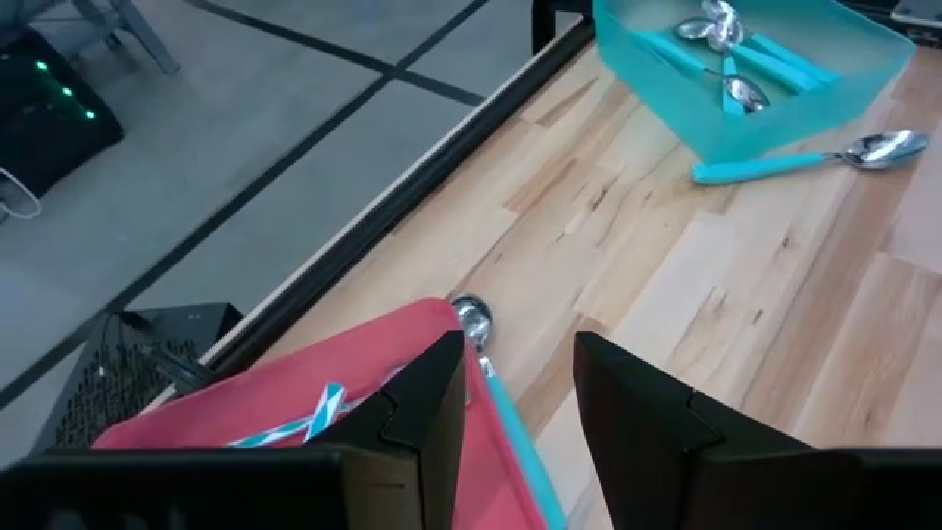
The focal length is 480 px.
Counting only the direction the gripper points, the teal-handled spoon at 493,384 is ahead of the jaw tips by 8.0 in.
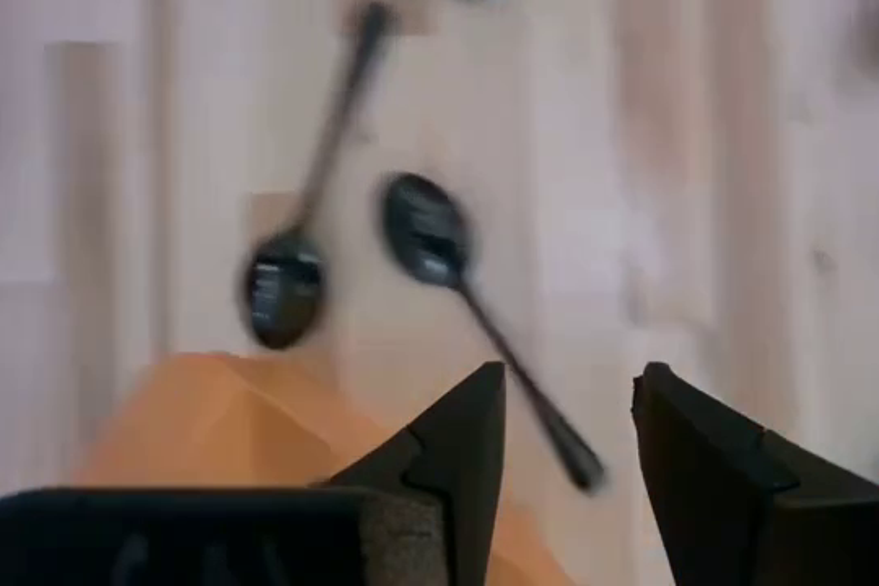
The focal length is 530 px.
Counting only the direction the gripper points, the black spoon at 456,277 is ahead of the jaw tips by 5.5 in.
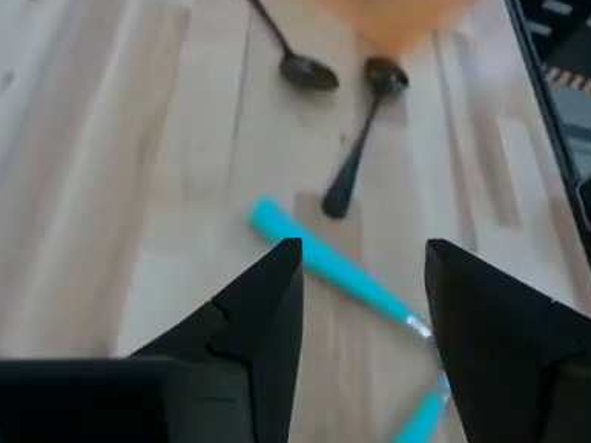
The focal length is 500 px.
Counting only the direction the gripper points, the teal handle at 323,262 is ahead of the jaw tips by 6.1 in.
